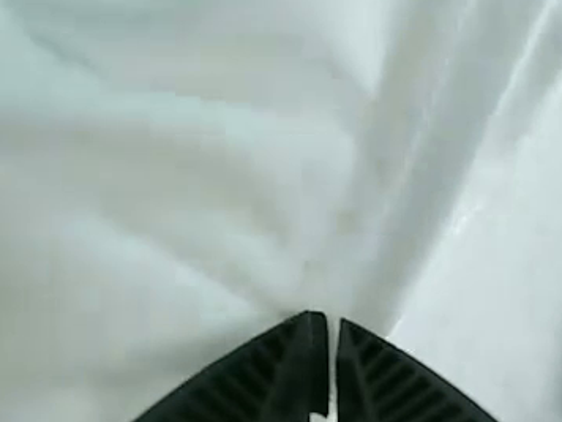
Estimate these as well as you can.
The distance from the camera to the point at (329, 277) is 15 cm.
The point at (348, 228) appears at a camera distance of 15 cm.
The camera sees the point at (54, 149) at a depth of 15 cm.
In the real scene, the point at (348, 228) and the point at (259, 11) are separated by 5 cm, point to point.
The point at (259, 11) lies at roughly 14 cm from the camera.
